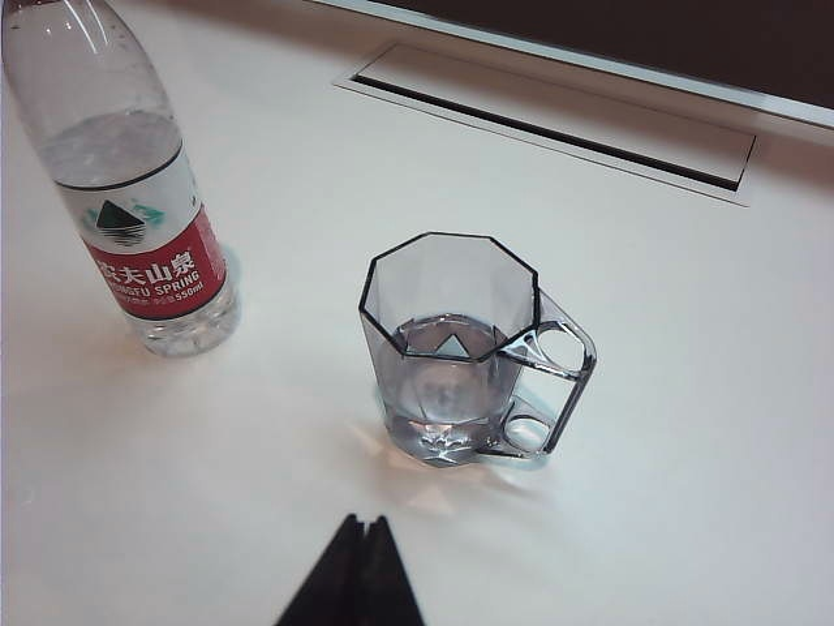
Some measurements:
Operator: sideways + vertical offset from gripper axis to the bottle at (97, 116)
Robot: 13.2 cm to the left; 2.1 cm up.
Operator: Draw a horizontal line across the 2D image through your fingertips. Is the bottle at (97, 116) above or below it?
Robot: Above.
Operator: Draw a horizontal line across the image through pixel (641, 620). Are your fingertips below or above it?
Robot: Above.
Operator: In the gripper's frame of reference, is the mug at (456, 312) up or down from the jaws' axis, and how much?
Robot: 8.2 cm down.
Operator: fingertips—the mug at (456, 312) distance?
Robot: 22.0 cm.
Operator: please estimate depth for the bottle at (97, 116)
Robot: 24.9 cm.
